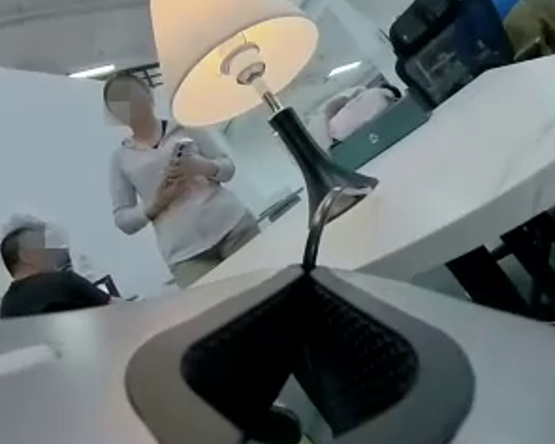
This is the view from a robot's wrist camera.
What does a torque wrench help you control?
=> It helps you control how tightly a bolt or nut is turned.
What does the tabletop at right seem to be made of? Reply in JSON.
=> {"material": "white stone or a marble-look laminate"}
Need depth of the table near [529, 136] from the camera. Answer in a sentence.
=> It's about 10.3 cm away.
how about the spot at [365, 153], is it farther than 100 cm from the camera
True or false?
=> False.
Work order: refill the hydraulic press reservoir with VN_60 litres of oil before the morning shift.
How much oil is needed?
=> VN_60 litres
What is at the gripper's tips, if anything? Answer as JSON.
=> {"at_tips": "a thin, dark, curved cord-like piece leading to the lamp's base"}
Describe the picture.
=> A tilted view over a gripper's dark jaws shows a lit lamp with a pale shade near a white table, with a standing person and a seated person in the background.
